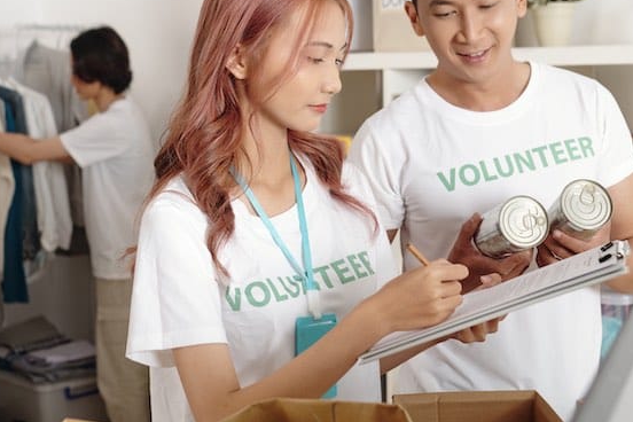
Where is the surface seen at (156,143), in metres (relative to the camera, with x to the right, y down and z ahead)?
(-0.66, -0.28, 4.26)

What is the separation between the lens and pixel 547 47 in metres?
2.65

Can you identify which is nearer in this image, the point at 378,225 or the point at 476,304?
the point at 476,304

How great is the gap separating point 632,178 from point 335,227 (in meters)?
0.57

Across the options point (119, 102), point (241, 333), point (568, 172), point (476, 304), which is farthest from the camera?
point (119, 102)

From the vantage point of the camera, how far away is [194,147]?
1463 millimetres

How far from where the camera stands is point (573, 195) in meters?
1.36

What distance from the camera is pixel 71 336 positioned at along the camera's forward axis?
15.2ft

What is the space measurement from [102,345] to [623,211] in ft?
8.20

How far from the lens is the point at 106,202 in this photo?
149 inches

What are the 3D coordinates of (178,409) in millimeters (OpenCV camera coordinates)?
(-197, 283, 1490)

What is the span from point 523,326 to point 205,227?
0.61 m

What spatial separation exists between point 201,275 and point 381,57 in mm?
1709

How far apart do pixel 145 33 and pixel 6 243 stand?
1.04 meters

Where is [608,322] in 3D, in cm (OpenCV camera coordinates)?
(71, 27, 257)

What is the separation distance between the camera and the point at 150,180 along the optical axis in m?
3.82

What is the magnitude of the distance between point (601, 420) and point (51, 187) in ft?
11.3

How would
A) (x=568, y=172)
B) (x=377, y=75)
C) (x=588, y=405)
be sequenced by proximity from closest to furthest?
(x=588, y=405) < (x=568, y=172) < (x=377, y=75)

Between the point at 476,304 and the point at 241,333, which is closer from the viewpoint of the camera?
the point at 476,304

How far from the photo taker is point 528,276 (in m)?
1.22

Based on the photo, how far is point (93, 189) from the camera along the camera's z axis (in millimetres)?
3786

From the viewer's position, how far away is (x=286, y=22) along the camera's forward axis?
142 cm
